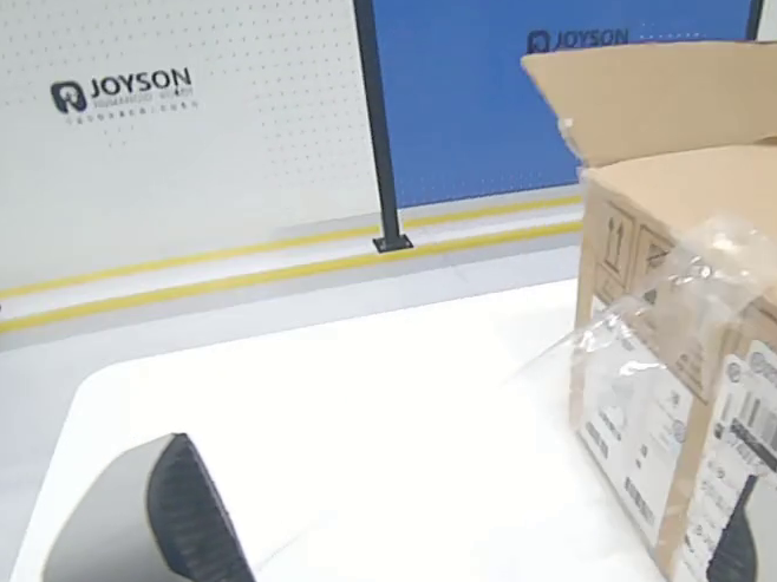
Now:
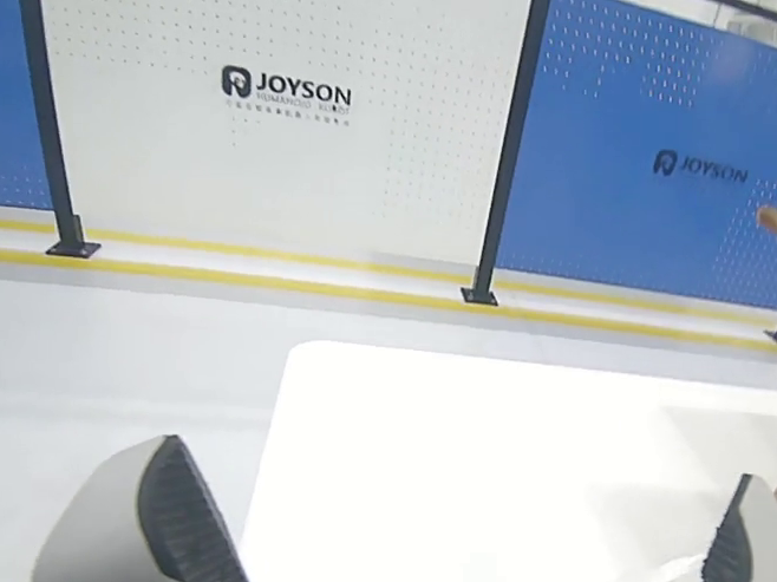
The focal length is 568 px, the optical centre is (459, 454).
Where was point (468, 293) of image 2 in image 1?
[380, 243]
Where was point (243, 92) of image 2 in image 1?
[80, 105]
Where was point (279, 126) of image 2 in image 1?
[128, 129]
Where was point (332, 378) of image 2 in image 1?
[120, 395]
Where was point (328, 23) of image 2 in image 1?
[140, 6]
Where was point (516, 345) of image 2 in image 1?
[437, 284]
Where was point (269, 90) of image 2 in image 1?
[105, 94]
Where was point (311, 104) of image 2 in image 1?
[151, 96]
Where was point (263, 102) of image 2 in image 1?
[103, 109]
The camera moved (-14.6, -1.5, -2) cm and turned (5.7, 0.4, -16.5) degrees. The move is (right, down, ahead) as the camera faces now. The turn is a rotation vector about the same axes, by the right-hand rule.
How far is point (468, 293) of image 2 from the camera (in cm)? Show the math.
Same point in image 1: (380, 243)
Lens distortion: small
Corrected for the turn = (380, 243) rotated by (-5.7, -0.4, 16.5) degrees = (432, 291)
Parallax in x = 432 - 468 = -36 px
Pixels from centre = 432 - 459 = -27 px
Depth = (focal length * move right - pixels from centre * move ahead) / parallax = (568 * (-14.6) - (-27) * (-2)) / (-36) = (-8292.8 - 54) / (-36) = -8346.8 / (-36) = 231.9 cm
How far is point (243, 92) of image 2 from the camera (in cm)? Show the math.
Same point in image 1: (80, 105)
Lens distortion: too large to triangulate
Depth by eye: about 176.1 cm
